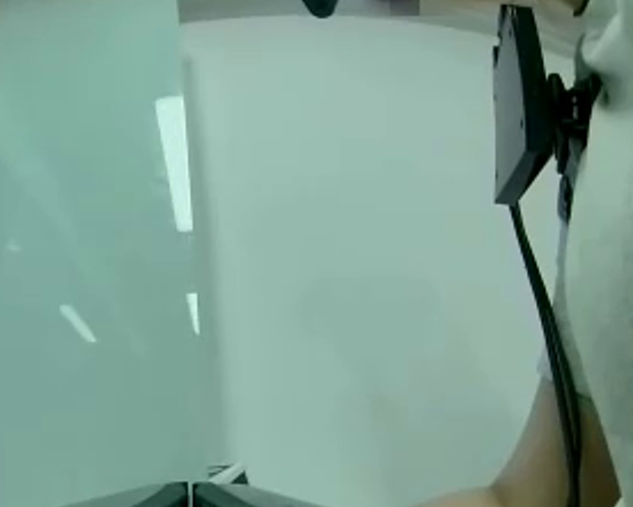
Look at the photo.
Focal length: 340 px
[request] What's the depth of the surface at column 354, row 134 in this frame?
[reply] Estimated at 0.828 m.
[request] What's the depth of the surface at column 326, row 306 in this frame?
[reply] Estimated at 0.559 m.
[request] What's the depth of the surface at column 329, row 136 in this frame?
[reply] Estimated at 0.807 m.
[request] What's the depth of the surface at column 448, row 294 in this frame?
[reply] Estimated at 0.627 m.
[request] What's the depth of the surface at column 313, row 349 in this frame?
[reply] Estimated at 0.512 m.
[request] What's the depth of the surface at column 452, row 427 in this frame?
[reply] Estimated at 0.500 m.
